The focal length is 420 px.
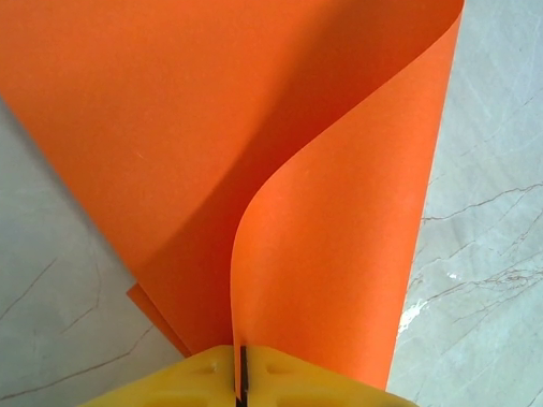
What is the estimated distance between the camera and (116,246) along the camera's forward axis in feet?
0.25

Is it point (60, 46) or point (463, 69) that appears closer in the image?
point (60, 46)

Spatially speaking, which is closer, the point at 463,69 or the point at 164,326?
the point at 164,326

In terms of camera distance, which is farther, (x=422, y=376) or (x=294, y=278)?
(x=422, y=376)

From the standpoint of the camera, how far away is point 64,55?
6.6 centimetres

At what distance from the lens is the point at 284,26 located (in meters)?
0.09

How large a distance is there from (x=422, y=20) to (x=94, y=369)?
0.11 metres

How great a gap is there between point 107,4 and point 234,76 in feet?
0.09

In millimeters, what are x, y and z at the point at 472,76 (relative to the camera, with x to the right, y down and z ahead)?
(57, -36, 125)

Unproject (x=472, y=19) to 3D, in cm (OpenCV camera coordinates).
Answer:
(5.6, -5.1, 12.2)

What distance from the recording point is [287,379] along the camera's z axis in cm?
7.3

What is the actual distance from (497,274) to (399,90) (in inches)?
2.98

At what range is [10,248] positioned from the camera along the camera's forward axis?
0.226 feet

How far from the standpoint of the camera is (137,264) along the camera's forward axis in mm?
79

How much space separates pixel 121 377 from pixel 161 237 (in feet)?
0.10

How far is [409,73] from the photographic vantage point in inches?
4.08

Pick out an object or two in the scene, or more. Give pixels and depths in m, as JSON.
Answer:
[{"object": "sheet", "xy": [223, 111], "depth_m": 0.082}]

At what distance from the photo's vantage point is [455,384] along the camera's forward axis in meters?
0.14
